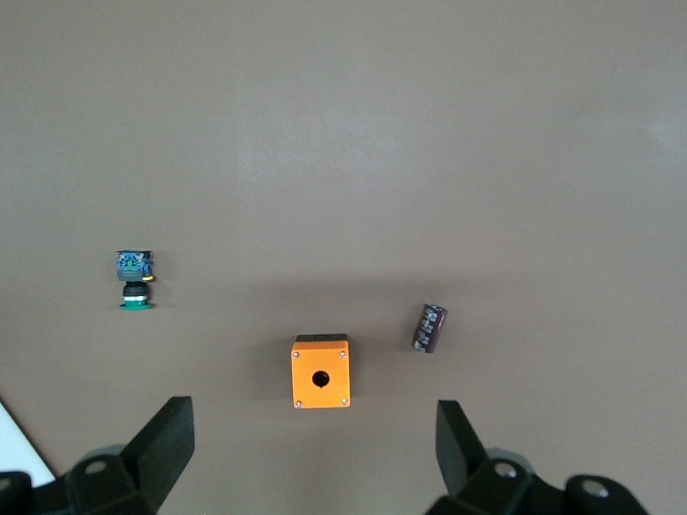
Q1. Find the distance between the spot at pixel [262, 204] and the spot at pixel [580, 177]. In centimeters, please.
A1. 42.6 centimeters

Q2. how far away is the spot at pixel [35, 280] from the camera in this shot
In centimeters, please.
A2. 56.7 centimeters

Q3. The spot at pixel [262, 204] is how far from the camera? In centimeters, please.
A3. 55.4 centimeters

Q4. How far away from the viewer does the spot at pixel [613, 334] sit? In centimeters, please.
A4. 58.3 centimeters

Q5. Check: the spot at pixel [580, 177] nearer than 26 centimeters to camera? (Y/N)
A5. N

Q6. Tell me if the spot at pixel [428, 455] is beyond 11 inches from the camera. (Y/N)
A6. Y

